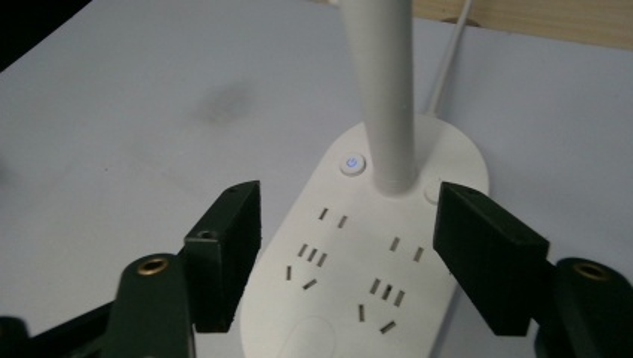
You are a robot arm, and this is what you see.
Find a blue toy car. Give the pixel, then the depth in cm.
not in the image
Tell me how far into the scene the spot at (109, 273) sits, measured from the camera.
24 cm
Which of the spot at (197, 276) and the spot at (69, 58) is at the greater distance from the camera?
the spot at (69, 58)
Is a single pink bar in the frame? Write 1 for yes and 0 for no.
0
Find a lit power button. Give the pixel, then the depth in cm.
(353, 163), 20 cm
